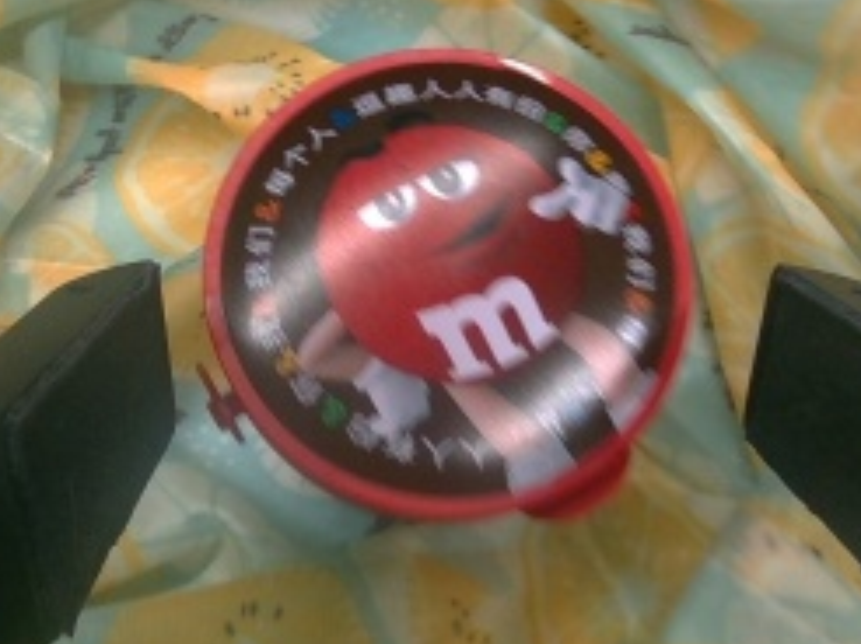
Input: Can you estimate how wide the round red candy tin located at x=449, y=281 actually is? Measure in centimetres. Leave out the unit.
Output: 5.7
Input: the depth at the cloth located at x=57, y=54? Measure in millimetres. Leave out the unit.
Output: 162
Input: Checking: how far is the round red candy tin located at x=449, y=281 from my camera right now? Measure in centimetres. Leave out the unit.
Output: 8.5
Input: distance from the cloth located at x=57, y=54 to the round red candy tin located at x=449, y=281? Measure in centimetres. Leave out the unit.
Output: 12.3
